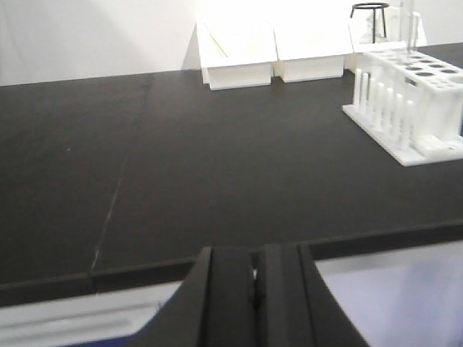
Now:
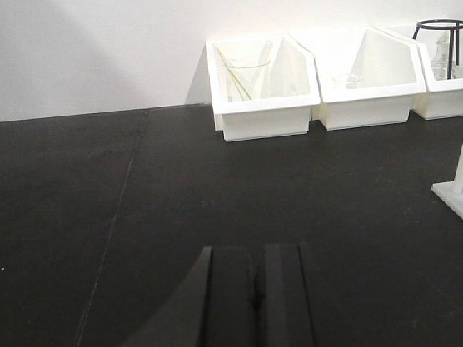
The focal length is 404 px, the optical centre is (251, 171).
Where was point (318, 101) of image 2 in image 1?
[276, 59]
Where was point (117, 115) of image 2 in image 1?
[129, 76]
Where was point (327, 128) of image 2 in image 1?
[285, 81]
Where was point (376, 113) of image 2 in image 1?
[319, 69]
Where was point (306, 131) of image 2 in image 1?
[269, 82]
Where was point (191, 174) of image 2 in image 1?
[185, 107]
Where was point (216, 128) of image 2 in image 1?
[204, 82]
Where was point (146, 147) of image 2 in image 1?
[153, 94]
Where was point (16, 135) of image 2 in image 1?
[55, 89]
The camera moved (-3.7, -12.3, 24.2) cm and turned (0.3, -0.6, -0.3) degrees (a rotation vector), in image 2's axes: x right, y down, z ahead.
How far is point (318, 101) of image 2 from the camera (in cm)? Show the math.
In image 1: (276, 59)
Lens distortion: small
With the camera's turn undone = (276, 59) rotated by (-0.3, 0.6, 0.3) degrees = (281, 61)
Parallax in y = 61 − 101 = -40 px
Pixels from centre = 61 − 171 = -110 px
Depth = (focal length × move down − pixels from centre × move ahead) / parallax = (404 × (-12.3) − (-110) × 24.2) / (-40) = (-4969.2 − (-2662)) / (-40) = -2307.2 / (-40) = 57.7 cm
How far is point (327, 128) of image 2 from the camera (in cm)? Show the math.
In image 1: (285, 81)
Lens distortion: small
With the camera's turn undone = (285, 81) rotated by (-0.3, 0.6, 0.3) degrees = (290, 83)
Parallax in y = 83 − 128 = -45 px
Pixels from centre = 83 − 171 = -88 px
Depth = (focal length × move down − pixels from centre × move ahead) / parallax = (404 × (-12.3) − (-88) × 24.2) / (-45) = (-4969.2 − (-2129.6)) / (-45) = -2839.6 / (-45) = 63.1 cm
